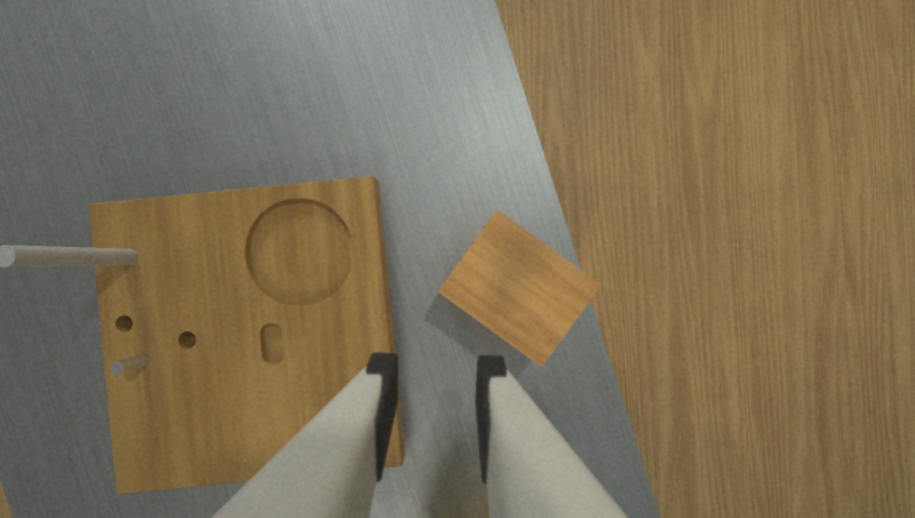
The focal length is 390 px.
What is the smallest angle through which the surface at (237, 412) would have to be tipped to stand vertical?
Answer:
~90°.
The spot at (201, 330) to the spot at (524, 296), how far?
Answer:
~13.9 cm.
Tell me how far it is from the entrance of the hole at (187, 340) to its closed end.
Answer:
~0.8 cm.
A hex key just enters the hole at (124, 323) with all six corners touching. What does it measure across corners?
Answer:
~0.7 cm.
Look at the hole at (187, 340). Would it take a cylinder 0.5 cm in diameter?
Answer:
Yes.
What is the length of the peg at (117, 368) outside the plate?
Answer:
~1.4 cm.
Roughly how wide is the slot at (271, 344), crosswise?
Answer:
~1.0 cm.
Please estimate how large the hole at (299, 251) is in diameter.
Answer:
~4.7 cm.
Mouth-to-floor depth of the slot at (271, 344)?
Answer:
~0.4 cm.
